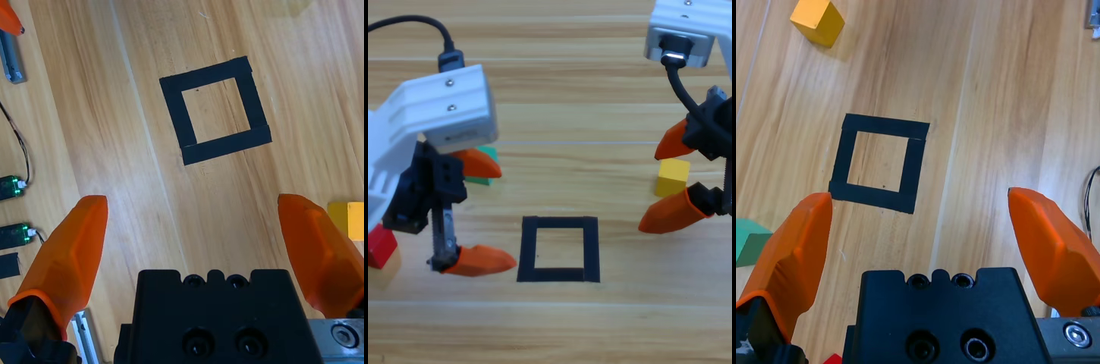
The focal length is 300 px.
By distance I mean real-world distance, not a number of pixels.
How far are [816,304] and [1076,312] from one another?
29.3cm

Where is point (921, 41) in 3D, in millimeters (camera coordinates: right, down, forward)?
(4, -164, 349)

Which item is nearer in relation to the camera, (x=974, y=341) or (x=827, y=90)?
(x=974, y=341)

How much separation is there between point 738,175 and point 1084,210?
39.5 cm

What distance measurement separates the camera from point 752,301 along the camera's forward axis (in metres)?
0.077

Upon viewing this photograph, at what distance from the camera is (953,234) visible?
30.7 cm

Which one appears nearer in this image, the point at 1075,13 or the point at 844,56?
the point at 1075,13

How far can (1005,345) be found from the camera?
0.062m

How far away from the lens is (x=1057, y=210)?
4.44 inches

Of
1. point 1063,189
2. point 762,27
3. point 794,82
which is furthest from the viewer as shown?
point 762,27

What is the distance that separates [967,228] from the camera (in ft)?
1.001

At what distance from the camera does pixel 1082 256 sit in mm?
92

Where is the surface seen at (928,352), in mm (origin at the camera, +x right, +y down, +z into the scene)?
(2, 37, 63)

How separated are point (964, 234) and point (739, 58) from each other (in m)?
0.379

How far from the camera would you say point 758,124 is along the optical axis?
373 millimetres

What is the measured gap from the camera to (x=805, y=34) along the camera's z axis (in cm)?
36.2

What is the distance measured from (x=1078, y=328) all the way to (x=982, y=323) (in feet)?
0.079

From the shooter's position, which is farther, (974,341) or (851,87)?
(851,87)

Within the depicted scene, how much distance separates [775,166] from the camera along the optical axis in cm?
35.8

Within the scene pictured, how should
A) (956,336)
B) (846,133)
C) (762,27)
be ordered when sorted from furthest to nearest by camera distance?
(762,27)
(846,133)
(956,336)

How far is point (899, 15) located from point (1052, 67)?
0.615 ft

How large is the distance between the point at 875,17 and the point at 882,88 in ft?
0.314

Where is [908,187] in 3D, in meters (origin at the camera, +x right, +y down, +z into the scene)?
(-0.011, 0.006, 0.323)
